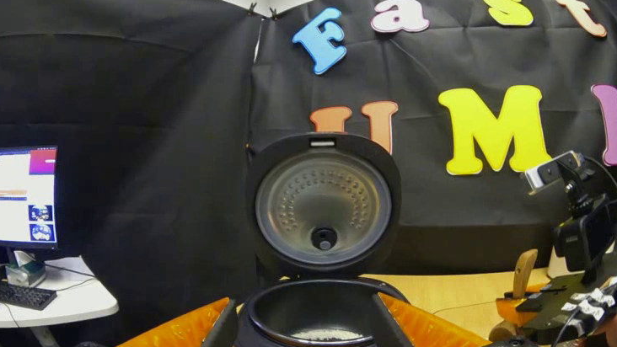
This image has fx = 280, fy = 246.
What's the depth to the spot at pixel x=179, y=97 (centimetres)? 90.9 cm or so.
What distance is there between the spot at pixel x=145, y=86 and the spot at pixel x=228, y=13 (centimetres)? I'd say 62.6 cm.
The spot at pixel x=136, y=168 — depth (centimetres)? Somewhere near 80.0 cm.
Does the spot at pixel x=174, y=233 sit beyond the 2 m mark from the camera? no
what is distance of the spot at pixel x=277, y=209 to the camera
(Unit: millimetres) That's 390 mm.
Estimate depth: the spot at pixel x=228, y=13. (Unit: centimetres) Estimated at 106.5 cm.
